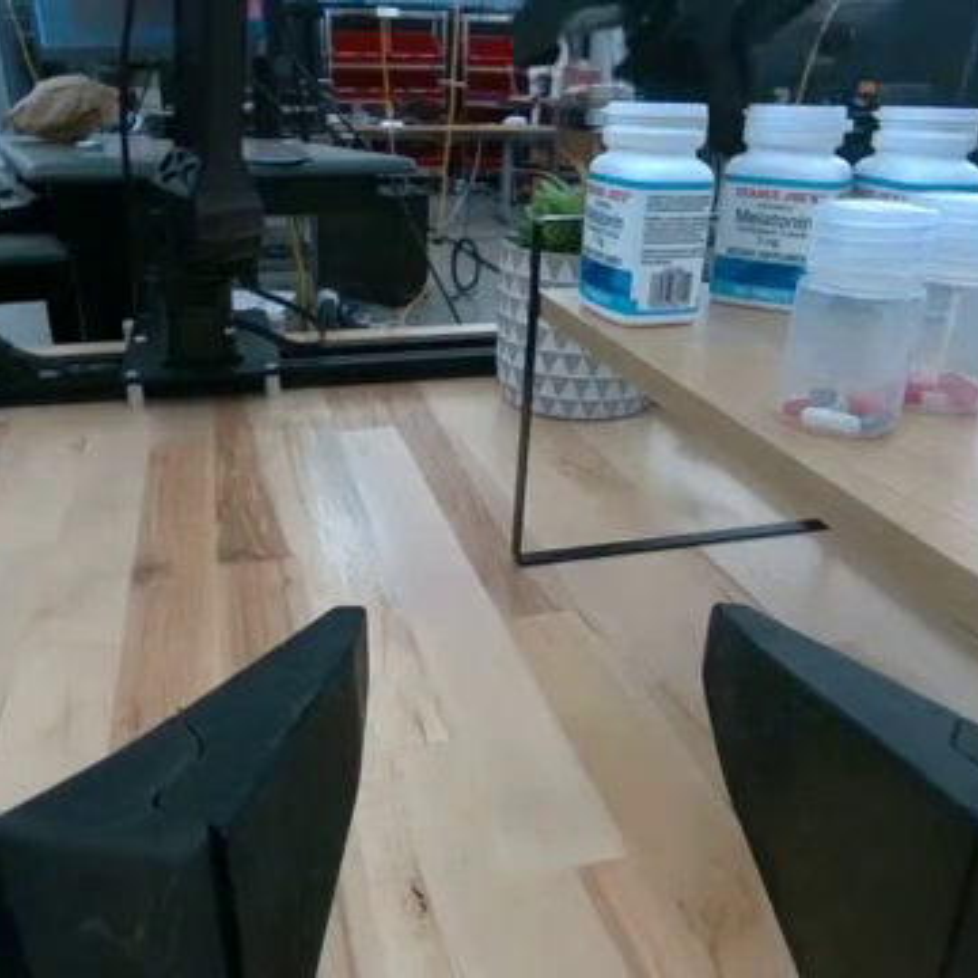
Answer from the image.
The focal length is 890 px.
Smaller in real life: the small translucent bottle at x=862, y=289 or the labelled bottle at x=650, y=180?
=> small translucent bottle
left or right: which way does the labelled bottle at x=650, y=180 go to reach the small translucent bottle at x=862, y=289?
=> right
